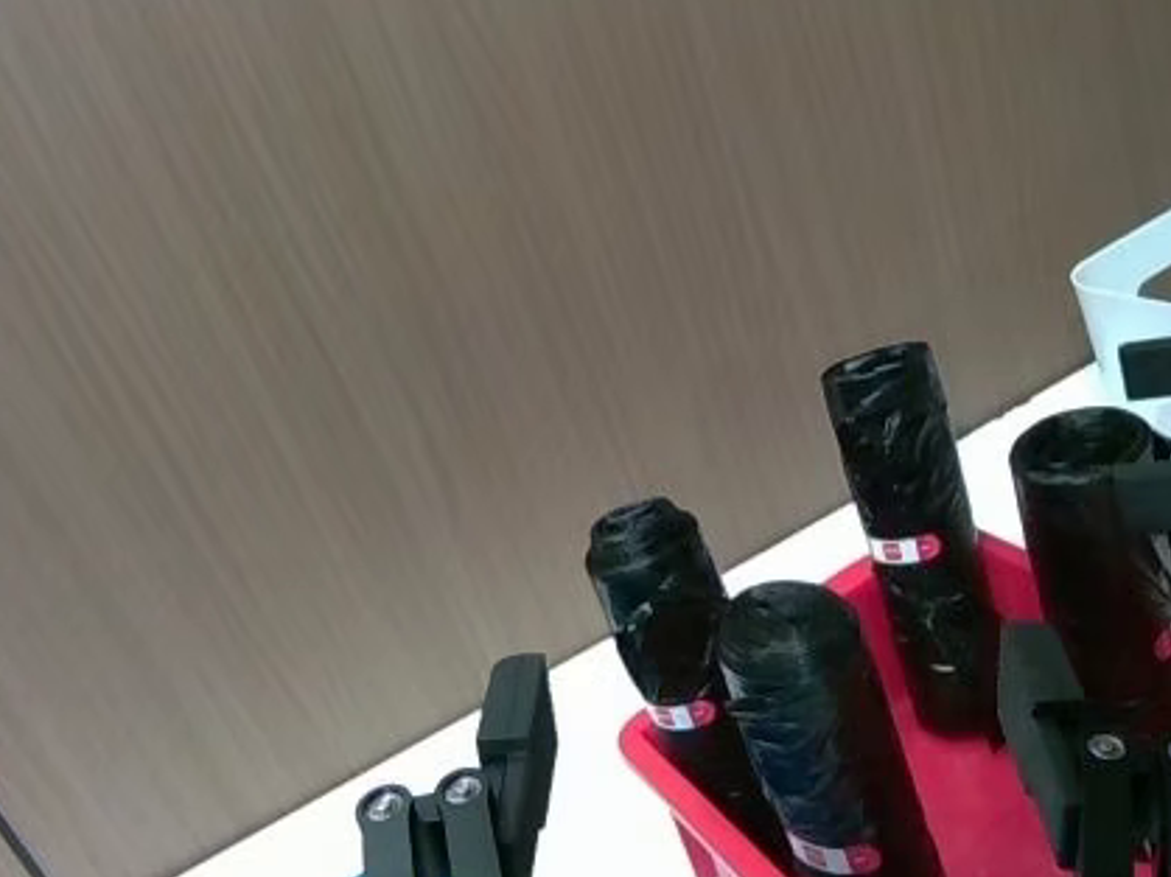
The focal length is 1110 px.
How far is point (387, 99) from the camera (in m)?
0.509
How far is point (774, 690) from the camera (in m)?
0.290
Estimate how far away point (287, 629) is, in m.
0.525
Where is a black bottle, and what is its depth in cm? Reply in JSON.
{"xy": [883, 396], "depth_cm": 42.4}
